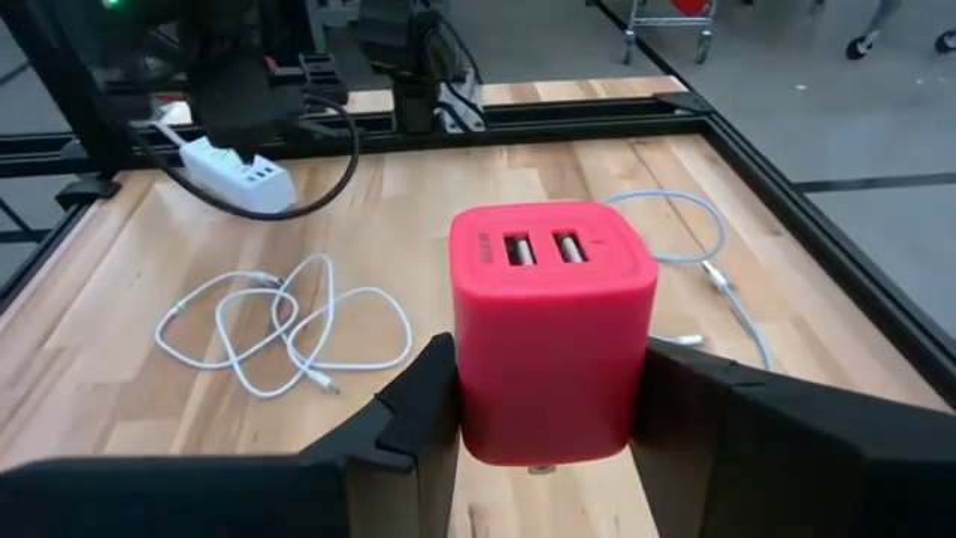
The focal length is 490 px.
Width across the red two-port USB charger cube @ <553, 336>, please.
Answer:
About 3.2 centimetres, judging by the image.
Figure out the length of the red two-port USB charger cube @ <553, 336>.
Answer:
Approximately 4.9 centimetres.
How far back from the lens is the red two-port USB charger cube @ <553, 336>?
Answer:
7.6 centimetres or so.
